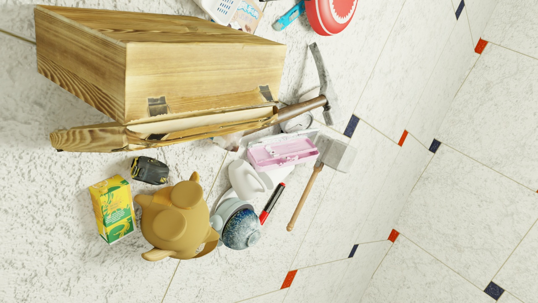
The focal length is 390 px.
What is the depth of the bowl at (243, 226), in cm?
98.9
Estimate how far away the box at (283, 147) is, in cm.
100.7
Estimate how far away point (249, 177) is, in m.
0.92
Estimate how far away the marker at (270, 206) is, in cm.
118.8
